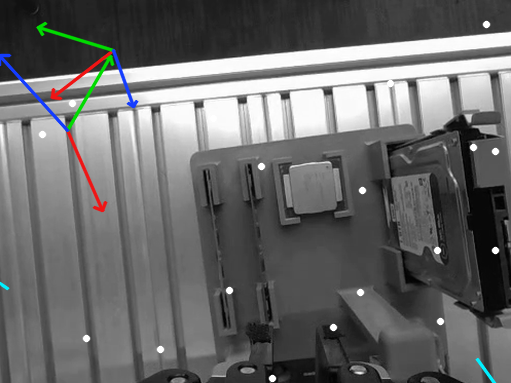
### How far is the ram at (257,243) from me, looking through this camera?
360 mm

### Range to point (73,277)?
376 mm

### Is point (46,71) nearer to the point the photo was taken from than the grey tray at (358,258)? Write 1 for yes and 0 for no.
0

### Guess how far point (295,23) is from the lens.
1235 mm

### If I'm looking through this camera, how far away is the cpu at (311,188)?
349 mm

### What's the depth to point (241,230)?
363 mm

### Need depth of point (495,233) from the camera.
214 mm

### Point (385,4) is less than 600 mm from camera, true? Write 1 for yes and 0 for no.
0

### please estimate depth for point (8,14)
1247 mm

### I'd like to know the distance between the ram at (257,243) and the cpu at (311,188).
69 mm

